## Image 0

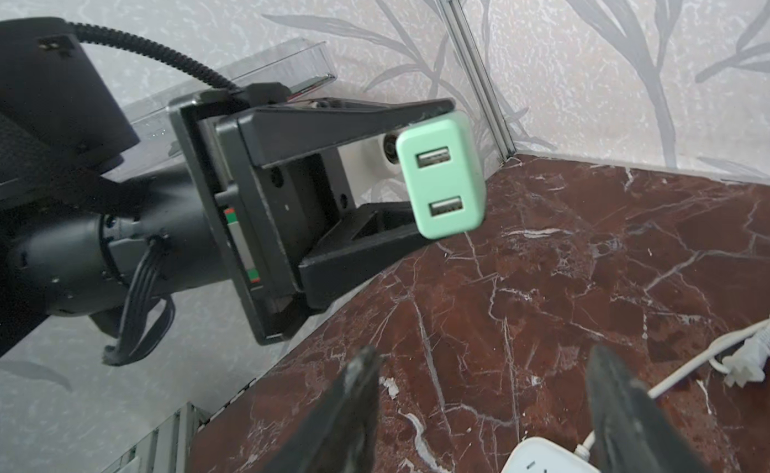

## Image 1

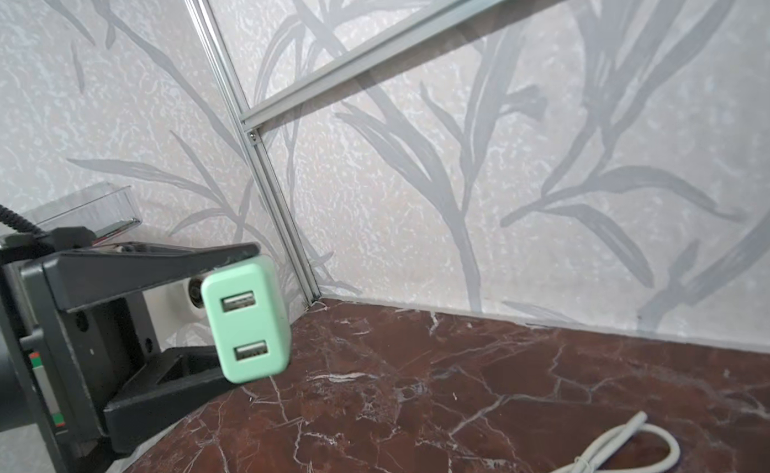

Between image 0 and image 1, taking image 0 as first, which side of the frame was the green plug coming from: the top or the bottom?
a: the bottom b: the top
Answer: b
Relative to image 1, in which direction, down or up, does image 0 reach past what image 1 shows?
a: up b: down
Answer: b
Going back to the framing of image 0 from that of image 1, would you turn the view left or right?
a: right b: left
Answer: b
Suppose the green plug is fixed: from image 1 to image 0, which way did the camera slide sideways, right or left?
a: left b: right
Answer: a
